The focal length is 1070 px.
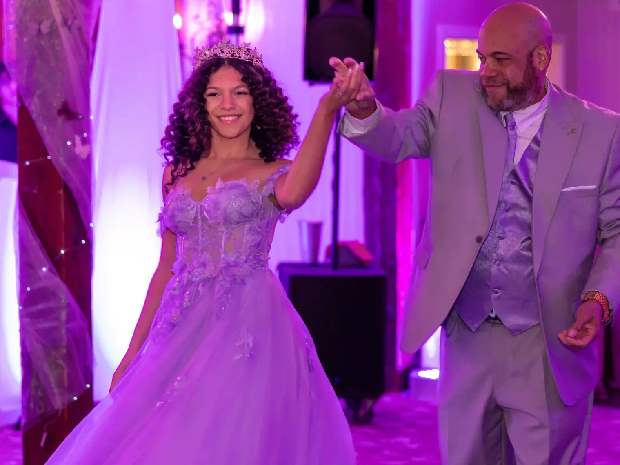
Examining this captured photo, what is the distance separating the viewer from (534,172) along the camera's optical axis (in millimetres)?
2761

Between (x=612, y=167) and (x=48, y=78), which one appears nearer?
(x=612, y=167)

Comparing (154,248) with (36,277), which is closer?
(36,277)

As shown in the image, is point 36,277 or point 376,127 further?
point 36,277

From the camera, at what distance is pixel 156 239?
17.5 ft

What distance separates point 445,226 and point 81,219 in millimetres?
1705

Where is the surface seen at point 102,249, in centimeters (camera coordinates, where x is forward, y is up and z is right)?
(524, -8, -101)

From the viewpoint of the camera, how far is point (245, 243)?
2.73m

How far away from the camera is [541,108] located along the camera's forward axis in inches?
111

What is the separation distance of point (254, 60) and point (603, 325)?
1154 mm

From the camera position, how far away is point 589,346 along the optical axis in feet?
9.29

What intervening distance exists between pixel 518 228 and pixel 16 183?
11.7ft

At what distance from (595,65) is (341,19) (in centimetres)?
400

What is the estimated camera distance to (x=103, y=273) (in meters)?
5.26

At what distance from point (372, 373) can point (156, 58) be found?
6.13ft

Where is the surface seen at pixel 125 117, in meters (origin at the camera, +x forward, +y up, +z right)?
(5.21, 0.56, -0.89)

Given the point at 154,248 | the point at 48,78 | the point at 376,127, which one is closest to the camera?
the point at 376,127

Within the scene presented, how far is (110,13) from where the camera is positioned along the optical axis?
4.78 metres

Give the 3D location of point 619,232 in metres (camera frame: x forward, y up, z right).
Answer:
(2.78, 0.00, 0.82)

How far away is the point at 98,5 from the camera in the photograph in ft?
13.1

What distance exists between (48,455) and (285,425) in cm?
168

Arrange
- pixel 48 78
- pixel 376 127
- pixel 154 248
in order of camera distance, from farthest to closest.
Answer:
pixel 154 248, pixel 48 78, pixel 376 127

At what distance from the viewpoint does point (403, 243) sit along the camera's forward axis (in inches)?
241
